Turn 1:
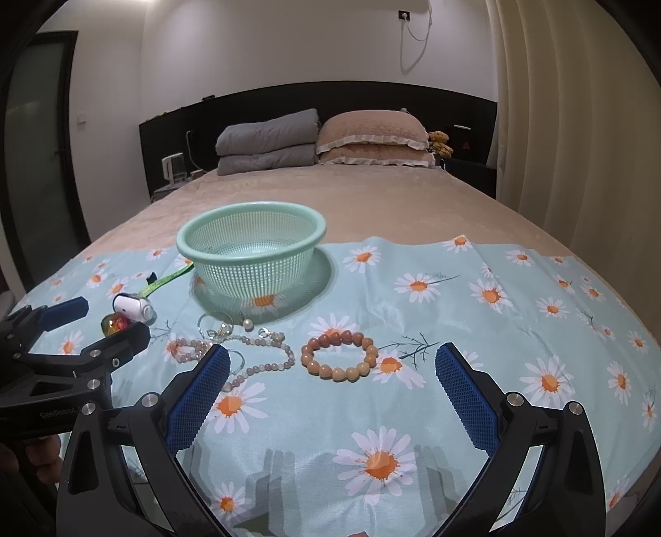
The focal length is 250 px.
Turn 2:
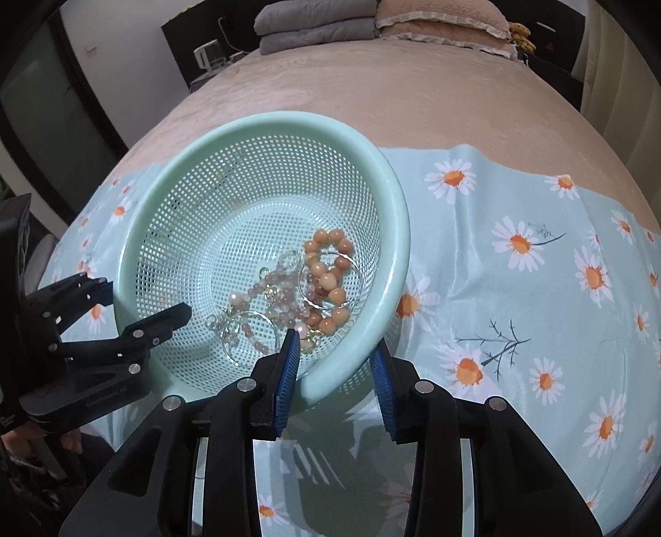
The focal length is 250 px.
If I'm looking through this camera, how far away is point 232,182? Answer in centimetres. 20.2
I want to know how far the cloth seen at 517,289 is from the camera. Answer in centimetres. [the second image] 17.6
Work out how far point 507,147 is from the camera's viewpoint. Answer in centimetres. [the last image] 26.5
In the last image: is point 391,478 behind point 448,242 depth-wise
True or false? false
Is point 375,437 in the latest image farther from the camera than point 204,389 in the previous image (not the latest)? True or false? true
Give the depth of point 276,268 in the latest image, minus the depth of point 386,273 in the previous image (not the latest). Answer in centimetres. -14.9
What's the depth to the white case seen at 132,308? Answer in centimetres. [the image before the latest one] 26.6
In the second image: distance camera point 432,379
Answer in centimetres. 16.0
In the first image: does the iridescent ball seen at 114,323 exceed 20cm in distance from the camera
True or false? true
